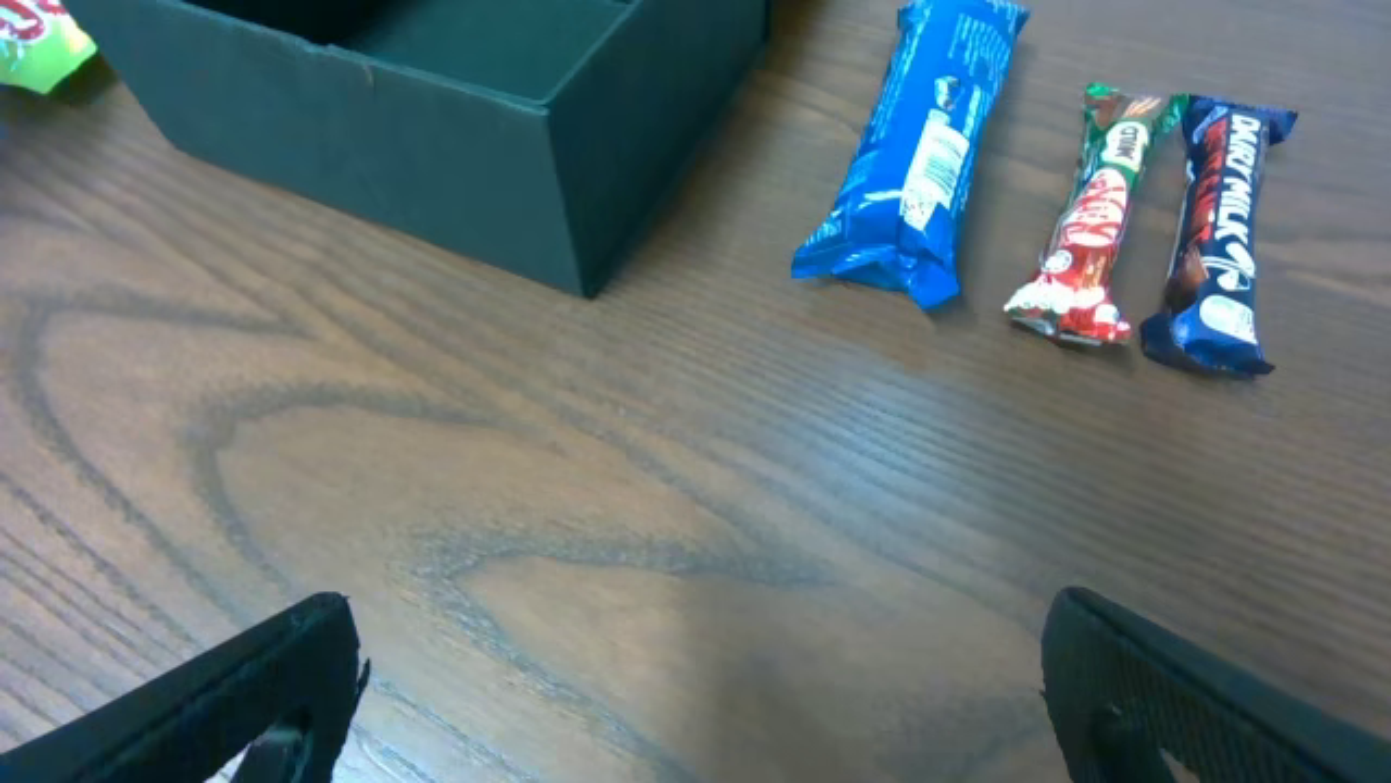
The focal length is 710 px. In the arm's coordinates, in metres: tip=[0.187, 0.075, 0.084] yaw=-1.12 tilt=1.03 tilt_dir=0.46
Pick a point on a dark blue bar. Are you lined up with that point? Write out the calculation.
Dark blue bar: pixel (1218, 240)
Spot straight below the gripper: (699, 747)
Error right in the image ≈ 0.165 m
Error up in the image ≈ 0.140 m
Image right, in the arm's axes = (cos(yaw), sin(yaw)) = (cos(-1.12), sin(-1.12)) = (0.436, -0.900)
Image up, in the arm's axes = (-sin(yaw), cos(yaw)) = (0.900, 0.436)
Move = error right × image right + error up × image up = 0.165 × (0.436, -0.900) + 0.140 × (0.900, 0.436) = (0.198, -0.087) m
New position = tip + move = (0.187, 0.075) + (0.198, -0.087) = (0.385, -0.012) m
Length of the move = √(0.198² + (-0.087)²) = 0.216 m
Lined up (within 0.02 m)? 0.216 ≥ 0.02, so no
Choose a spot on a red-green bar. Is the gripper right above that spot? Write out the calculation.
Red-green bar: pixel (1098, 218)
Spot straight below the gripper: (699, 747)
Error right in the image ≈ 0.130 m
Error up in the image ≈ 0.150 m
Image right, in the arm's axes = (cos(yaw), sin(yaw)) = (cos(-1.12), sin(-1.12)) = (0.436, -0.900)
Image up, in the arm's axes = (-sin(yaw), cos(yaw)) = (0.900, 0.436)
Move = error right × image right + error up × image up = 0.130 × (0.436, -0.900) + 0.150 × (0.900, 0.436) = (0.192, -0.052) m
New position = tip + move = (0.187, 0.075) + (0.192, -0.052) = (0.379, 0.023) m
Length of the move = √(0.192² + (-0.052)²) = 0.199 m
Lined up (within 0.02 m)? 0.199 ≥ 0.02, so no
